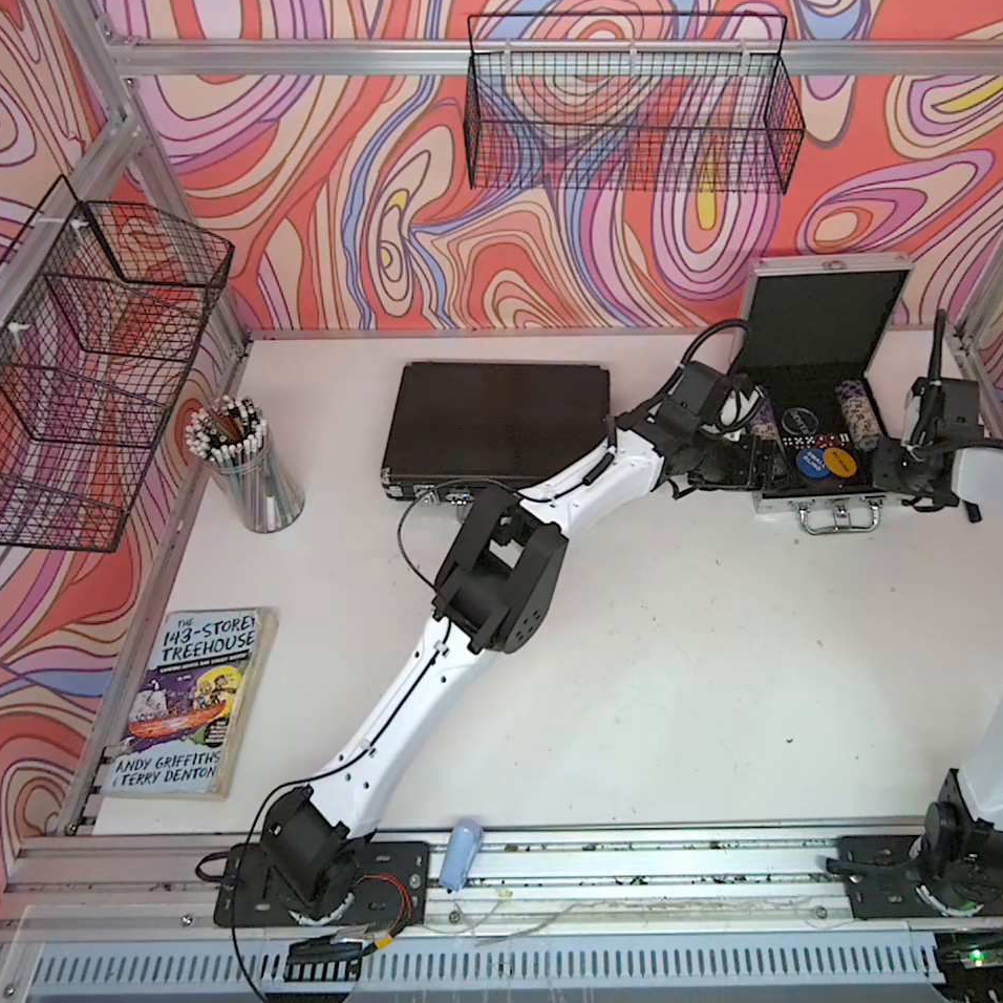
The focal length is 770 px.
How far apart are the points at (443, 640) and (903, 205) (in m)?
0.876
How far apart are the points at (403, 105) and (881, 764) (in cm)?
96.0
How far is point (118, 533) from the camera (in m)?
0.678
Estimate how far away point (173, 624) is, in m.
0.897
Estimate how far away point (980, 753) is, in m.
0.657
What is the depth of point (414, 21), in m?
0.902
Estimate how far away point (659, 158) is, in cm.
104.1
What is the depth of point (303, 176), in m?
1.047
